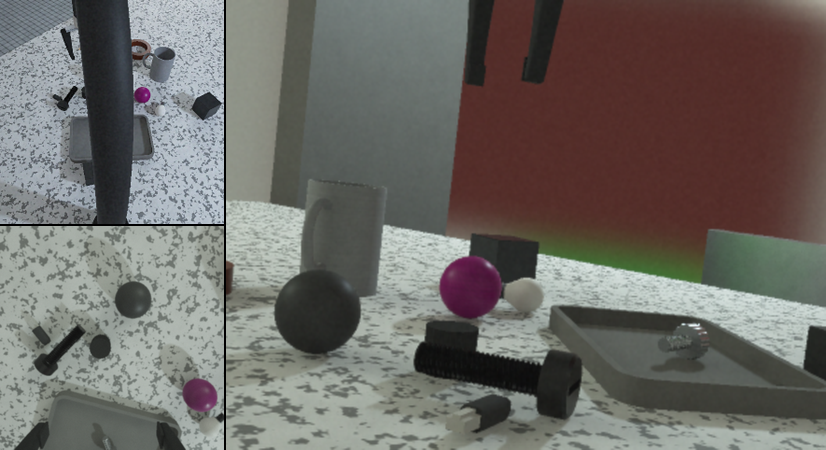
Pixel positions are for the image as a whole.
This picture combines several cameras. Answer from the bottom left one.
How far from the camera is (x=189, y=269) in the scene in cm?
31.1

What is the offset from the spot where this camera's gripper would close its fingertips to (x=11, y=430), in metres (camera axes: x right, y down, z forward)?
(-0.189, 0.108, 0.221)

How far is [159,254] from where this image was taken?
0.305 meters

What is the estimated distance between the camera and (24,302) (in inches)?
12.56

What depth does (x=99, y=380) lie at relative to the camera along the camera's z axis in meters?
0.352

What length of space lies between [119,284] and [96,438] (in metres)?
0.299

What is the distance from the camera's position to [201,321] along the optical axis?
0.330 metres

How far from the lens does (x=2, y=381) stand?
35.0 cm

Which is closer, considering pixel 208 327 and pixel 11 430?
pixel 208 327

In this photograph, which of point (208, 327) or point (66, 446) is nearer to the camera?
point (208, 327)

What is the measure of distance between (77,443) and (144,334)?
25.4 cm

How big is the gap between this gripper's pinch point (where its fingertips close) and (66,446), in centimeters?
28.3

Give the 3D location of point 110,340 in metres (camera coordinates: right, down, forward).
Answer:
(-0.002, 0.005, 0.336)

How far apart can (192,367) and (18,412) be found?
1.116 ft

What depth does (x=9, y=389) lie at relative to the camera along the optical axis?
354 mm

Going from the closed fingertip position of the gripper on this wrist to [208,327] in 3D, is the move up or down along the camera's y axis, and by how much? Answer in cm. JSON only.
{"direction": "up", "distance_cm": 9.0}

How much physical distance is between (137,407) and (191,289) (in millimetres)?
238

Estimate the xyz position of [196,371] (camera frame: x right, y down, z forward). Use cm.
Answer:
(15.8, 6.3, 35.1)

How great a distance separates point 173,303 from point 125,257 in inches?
4.38

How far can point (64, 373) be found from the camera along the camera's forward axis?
13.71 inches

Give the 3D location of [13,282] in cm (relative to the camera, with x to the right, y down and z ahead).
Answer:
(-16.1, -9.0, 31.2)

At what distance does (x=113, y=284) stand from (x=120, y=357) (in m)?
0.128

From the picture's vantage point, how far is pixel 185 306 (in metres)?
0.324
